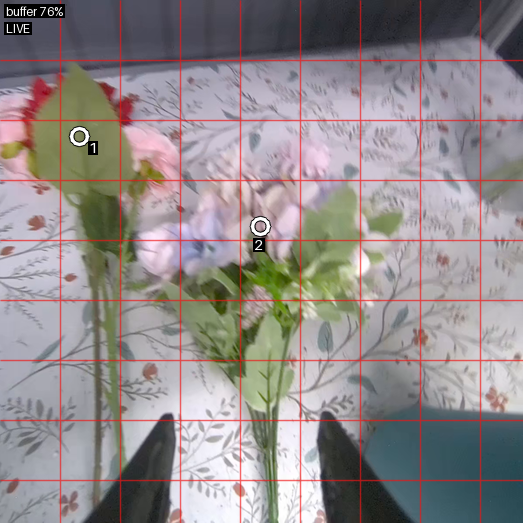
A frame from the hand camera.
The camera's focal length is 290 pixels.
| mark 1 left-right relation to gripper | left |
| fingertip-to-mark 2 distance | 118mm |
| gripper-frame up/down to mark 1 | up by 67mm |
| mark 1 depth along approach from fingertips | 189mm |
